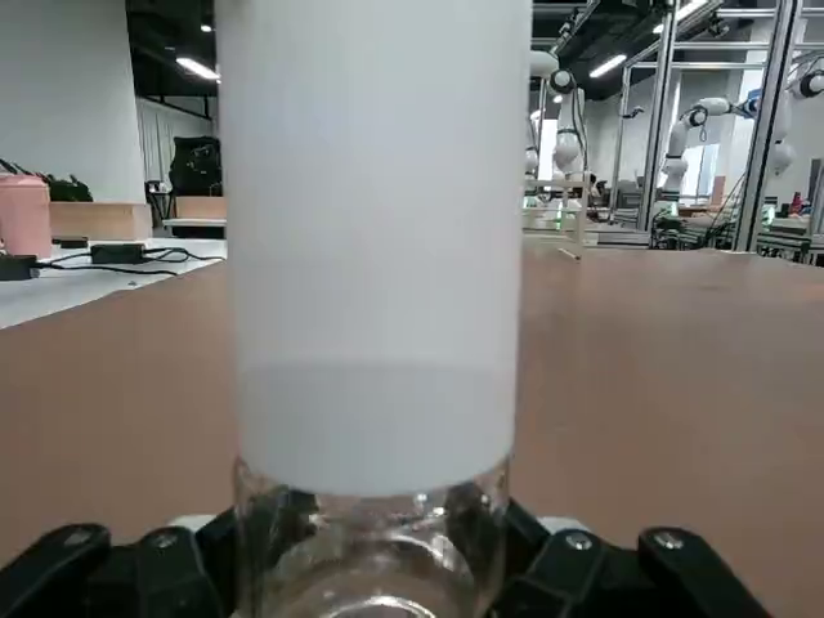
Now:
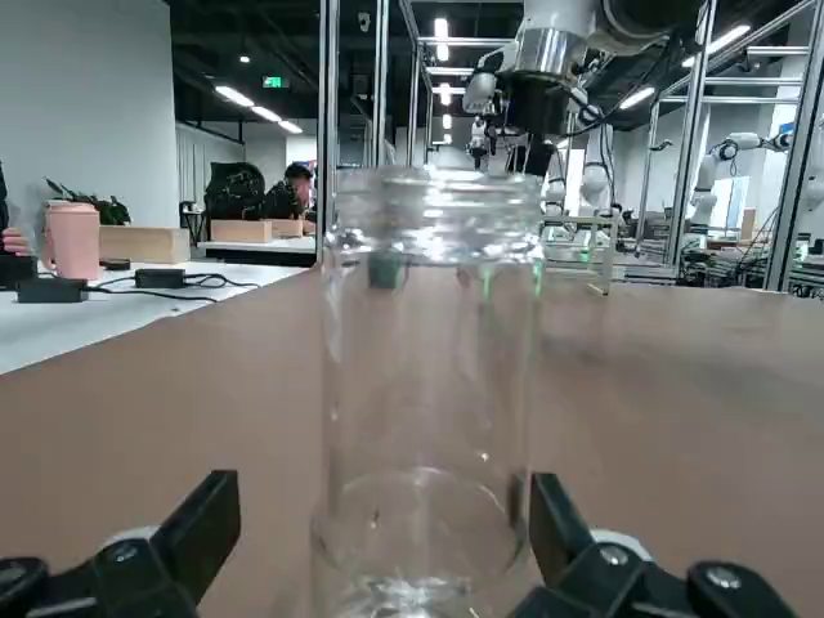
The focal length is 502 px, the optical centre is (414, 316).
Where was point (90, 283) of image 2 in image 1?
[41, 260]
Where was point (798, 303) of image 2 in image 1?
[763, 262]
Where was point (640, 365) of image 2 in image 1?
[609, 322]
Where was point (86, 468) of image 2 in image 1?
[15, 441]
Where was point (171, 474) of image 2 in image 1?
[109, 444]
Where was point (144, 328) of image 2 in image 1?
[96, 302]
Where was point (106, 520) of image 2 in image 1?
[30, 494]
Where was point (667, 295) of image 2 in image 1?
[638, 258]
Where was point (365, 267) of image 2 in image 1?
moved
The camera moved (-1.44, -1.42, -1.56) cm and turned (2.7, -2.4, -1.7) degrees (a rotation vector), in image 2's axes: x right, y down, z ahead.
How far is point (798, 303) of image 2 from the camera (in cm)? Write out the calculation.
In image 1: (763, 262)
Lens distortion: small
With the camera's turn undone = (763, 262) rotated by (-2.7, 2.4, 1.7) degrees = (795, 295)
Shift in y = 295 − 303 = -8 px, too small to triangulate
Estimated depth ≈ 104.8 cm
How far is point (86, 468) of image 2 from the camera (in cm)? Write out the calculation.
In image 1: (15, 441)
Lens distortion: small
With the camera's turn undone = (15, 441) rotated by (-2.7, 2.4, 1.7) degrees = (40, 451)
Shift in x = 40 − 86 = -46 px
Pixels from centre = 40 − 414 = -374 px
Depth = (focal length × move right − pixels from centre × move ahead) ÷ shift = (502 × (-1.44) − (-374) × (-1.56)) ÷ (-46) = (-722.88 − 583.44) ÷ (-46) = -1306.32 ÷ (-46) = 28.4 cm
